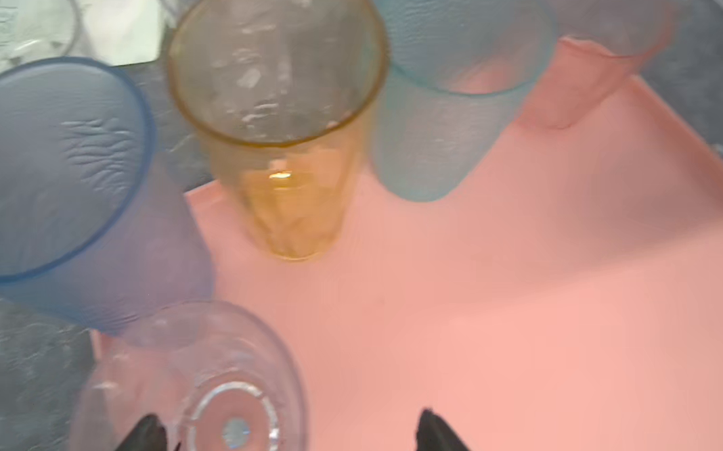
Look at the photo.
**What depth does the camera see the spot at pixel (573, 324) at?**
27.8cm.

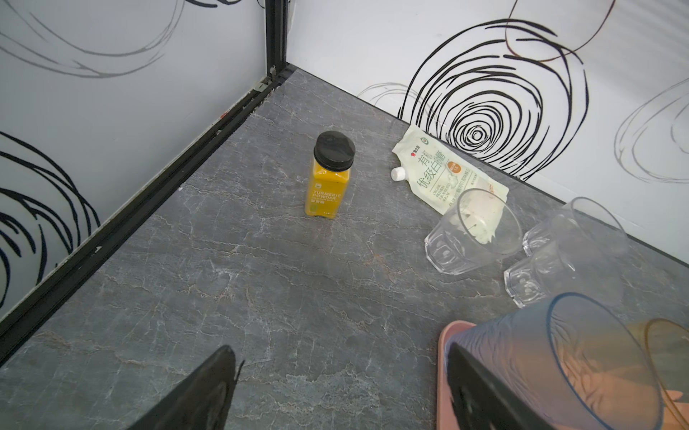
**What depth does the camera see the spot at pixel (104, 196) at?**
29.1cm.

